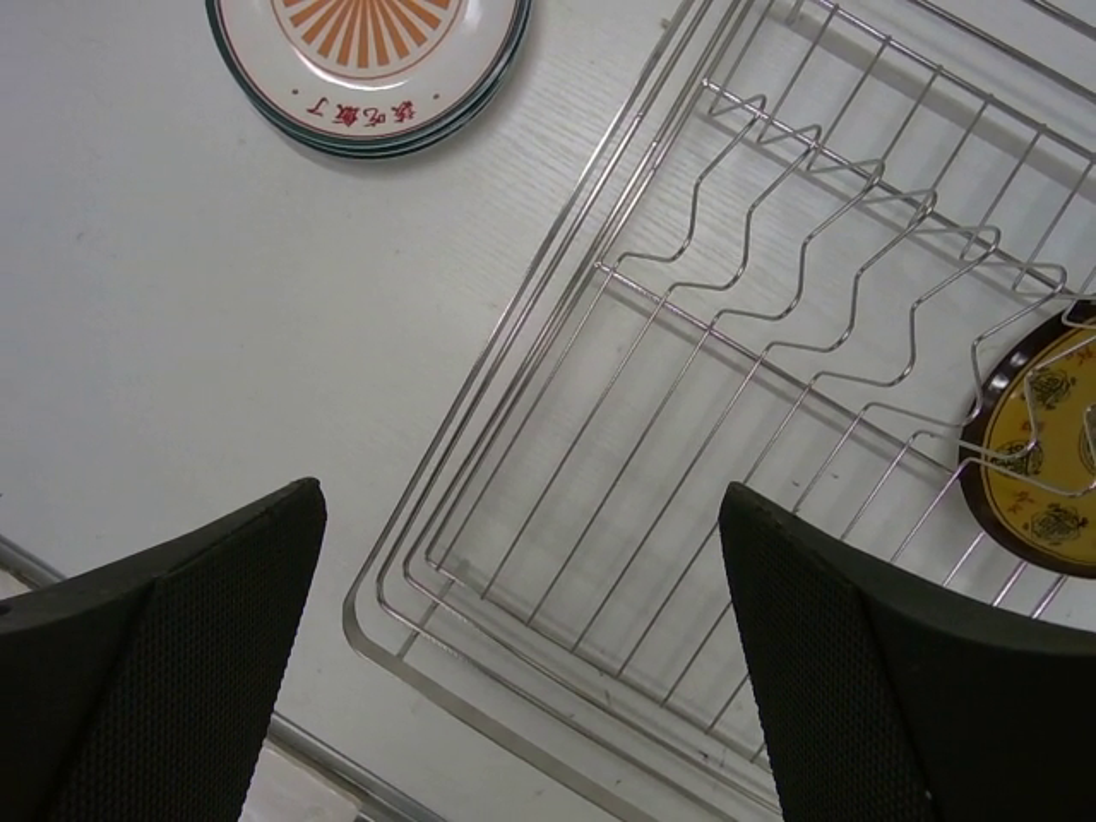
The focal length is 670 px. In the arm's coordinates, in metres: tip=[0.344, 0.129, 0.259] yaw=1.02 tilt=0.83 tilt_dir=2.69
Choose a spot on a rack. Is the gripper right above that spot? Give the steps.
Rack: pixel (819, 221)
Going straight down, the gripper lands at: (583, 422)
Error right in the image ≈ 0.130 m
Error up in the image ≈ 0.113 m
Image right, in the arm's axes = (cos(yaw), sin(yaw)) = (cos(1.02), sin(1.02)) = (0.523, 0.852)
Image up, in the arm's axes = (-sin(yaw), cos(yaw)) = (-0.852, 0.523)
Move = error right * image right + error up * image up = 0.130 * (0.523, 0.852) + 0.113 * (-0.852, 0.523) = (-0.028, 0.170) m
Target = tip + move = (0.344, 0.129) + (-0.028, 0.170) = (0.316, 0.299) m
Length of the move = sqrt((-0.028)^2 + 0.170^2) = 0.172 m
Lined up (within 0.02 m)? 0.172 >= 0.02, so no
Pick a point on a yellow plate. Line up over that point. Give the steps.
Yellow plate: pixel (1045, 526)
Going straight down, the gripper lands at: (583, 422)
Error right in the image ≈ 0.218 m
Error up in the image ≈ -0.042 m
Image right, in the arm's axes = (cos(yaw), sin(yaw)) = (cos(1.02), sin(1.02)) = (0.523, 0.852)
Image up, in the arm's axes = (-sin(yaw), cos(yaw)) = (-0.852, 0.523)
Move = error right * image right + error up * image up = 0.218 * (0.523, 0.852) + (-0.042) * (-0.852, 0.523) = (0.150, 0.164) m
Target = tip + move = (0.344, 0.129) + (0.150, 0.164) = (0.494, 0.293) m
Length of the move = sqrt(0.150^2 + 0.164^2) = 0.222 m
Lined up before moving (within 0.02 m)? 0.222 >= 0.02, so no
